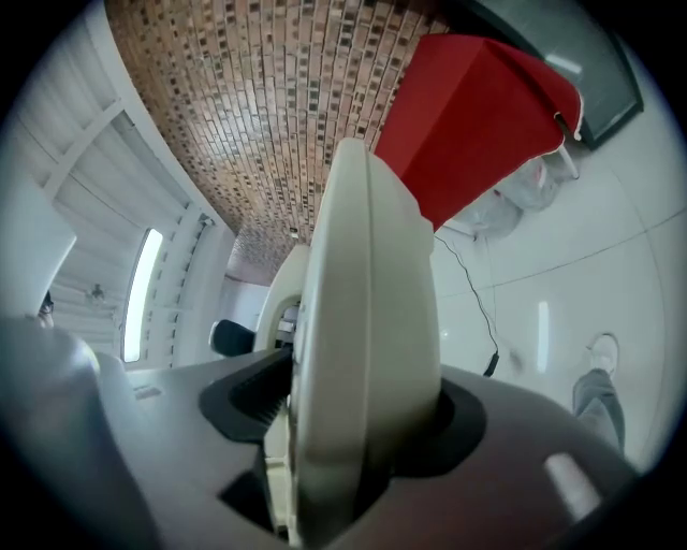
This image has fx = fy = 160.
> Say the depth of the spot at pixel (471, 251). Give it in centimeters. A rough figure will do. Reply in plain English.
The distance between the lens and the spot at pixel (471, 251) is 84 centimeters.
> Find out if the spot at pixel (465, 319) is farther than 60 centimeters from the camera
Yep.
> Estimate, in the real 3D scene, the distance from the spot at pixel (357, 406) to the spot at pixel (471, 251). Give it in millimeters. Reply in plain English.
Between the spot at pixel (357, 406) and the spot at pixel (471, 251), the distance is 1137 millimeters.
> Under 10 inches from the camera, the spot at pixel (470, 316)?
Nope.
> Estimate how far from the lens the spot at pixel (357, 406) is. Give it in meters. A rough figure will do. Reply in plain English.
The camera sees the spot at pixel (357, 406) at a depth of 0.05 meters.
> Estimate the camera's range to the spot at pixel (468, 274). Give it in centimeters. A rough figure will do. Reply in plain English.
The spot at pixel (468, 274) is at a depth of 86 centimeters.
